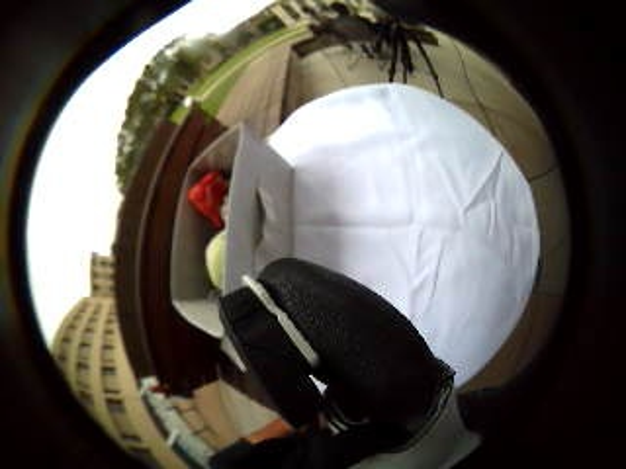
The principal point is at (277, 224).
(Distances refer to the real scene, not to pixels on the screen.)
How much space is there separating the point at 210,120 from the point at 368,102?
4.939 feet

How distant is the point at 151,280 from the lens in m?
0.719

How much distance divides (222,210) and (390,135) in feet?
1.251

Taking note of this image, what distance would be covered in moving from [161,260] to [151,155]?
907 millimetres

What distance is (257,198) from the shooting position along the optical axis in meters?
0.215

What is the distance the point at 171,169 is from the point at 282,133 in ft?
3.201

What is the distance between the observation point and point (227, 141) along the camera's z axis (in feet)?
0.891

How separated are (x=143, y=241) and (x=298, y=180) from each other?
98.9 centimetres

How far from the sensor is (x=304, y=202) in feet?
0.961

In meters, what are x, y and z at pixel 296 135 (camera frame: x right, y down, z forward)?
(0.047, -0.226, 0.350)

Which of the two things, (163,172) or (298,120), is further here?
(163,172)

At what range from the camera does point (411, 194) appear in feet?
0.589

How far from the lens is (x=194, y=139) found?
108.4 cm

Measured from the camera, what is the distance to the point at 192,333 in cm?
79.6

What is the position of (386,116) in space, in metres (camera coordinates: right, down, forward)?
(0.216, -0.217, 0.217)

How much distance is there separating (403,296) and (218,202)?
1.279ft

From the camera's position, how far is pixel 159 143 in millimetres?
1021

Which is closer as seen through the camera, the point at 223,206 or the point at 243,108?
the point at 223,206

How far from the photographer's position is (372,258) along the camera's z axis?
19.9 centimetres

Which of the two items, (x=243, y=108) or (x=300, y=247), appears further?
(x=243, y=108)

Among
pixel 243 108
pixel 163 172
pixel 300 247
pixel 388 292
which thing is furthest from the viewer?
pixel 243 108

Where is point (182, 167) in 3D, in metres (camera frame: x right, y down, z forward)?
(-0.726, -0.440, 0.994)

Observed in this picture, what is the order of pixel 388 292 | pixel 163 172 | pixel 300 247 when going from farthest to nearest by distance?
pixel 163 172 → pixel 300 247 → pixel 388 292
